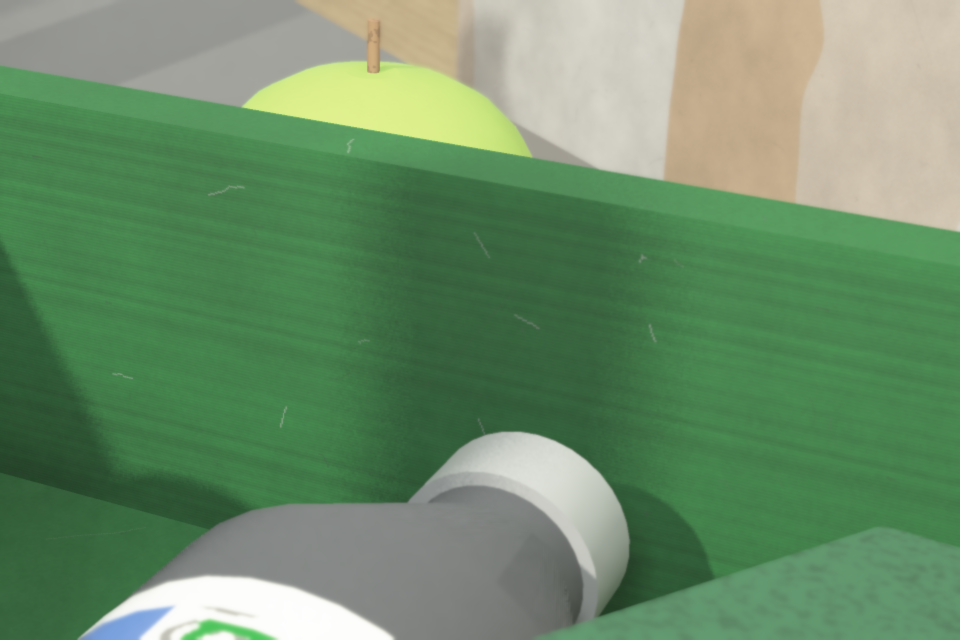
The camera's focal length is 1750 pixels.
Input: State how much farther from the camera the spot at (307,500) is than the spot at (522,459).
a: 28mm
b: 55mm
c: 112mm
d: 14mm
Output: b
Input: checking depth order, the spot at (899,328) or the spot at (371,85) nearer the camera?
a: the spot at (899,328)
b: the spot at (371,85)
Output: a
Input: Determine the distance from the spot at (371,85) to the spot at (899,328).
a: 129mm
b: 977mm
c: 498mm
d: 253mm
Output: a
Input: The spot at (408,547): more than 100mm from the lens or not?
a: Yes
b: No
Output: a
Input: how far away is the spot at (177,542) from the camera in this shot
a: 297mm
b: 177mm
c: 105mm
Output: a
Input: Depth reading at the spot at (299,173)?
a: 130mm
b: 268mm
Output: b
